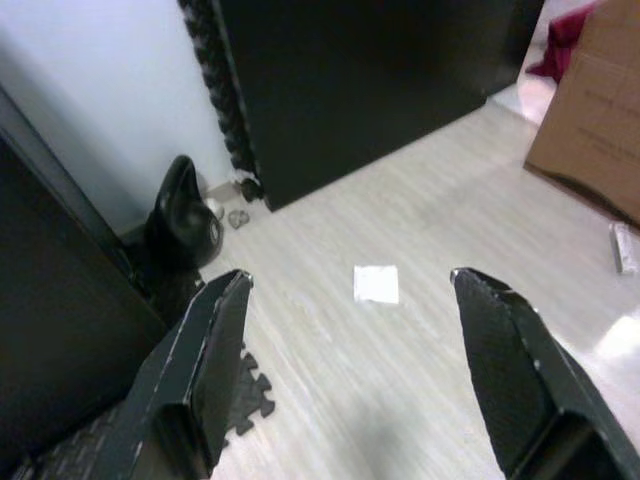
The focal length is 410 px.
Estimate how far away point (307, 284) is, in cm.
93.4
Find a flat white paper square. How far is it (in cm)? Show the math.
Position in the image: (377, 284)
Edge pixels: (353, 285), (398, 285)
Apparent span = 398 - 353 = 45 px
Actual span: about 10.1 cm
Depth = focal length * actual span / apparent span = 410 * 10.1 / 45 = 92.0 cm
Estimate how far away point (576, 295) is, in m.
0.874
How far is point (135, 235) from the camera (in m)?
0.982
